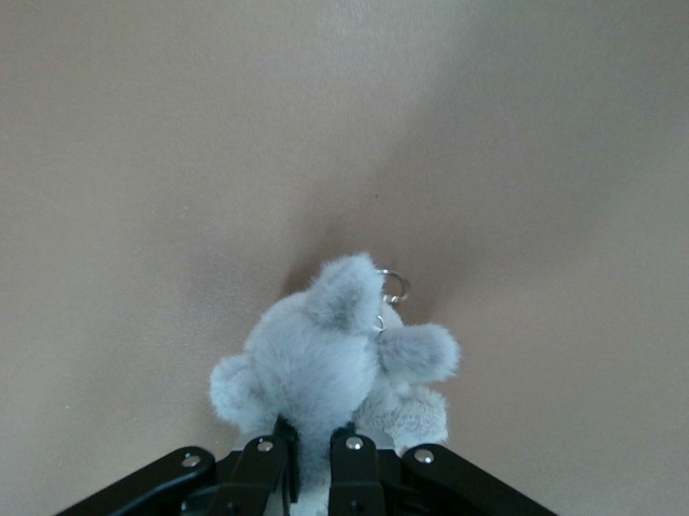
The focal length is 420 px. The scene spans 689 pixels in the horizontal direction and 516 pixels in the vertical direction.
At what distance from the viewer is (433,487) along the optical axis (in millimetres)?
100

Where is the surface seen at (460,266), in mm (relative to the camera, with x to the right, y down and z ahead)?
(52, 3, 192)

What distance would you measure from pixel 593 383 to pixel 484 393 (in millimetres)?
54

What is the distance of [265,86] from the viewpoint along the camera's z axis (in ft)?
0.573

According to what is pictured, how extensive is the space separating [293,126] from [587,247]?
0.143m

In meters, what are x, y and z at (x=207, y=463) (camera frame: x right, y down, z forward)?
(-0.037, 0.054, 0.109)

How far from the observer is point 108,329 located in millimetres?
203

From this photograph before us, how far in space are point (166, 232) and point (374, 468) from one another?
14.0 centimetres

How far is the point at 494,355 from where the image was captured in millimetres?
203

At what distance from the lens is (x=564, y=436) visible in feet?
0.701

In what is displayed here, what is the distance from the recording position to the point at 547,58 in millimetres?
169

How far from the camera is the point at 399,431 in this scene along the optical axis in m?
0.148

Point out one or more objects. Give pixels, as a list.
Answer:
- small metal ring (395, 286)

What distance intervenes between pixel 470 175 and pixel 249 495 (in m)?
0.148

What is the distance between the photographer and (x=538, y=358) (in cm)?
20.3

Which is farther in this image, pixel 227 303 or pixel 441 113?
pixel 227 303

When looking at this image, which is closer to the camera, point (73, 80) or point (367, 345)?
point (367, 345)
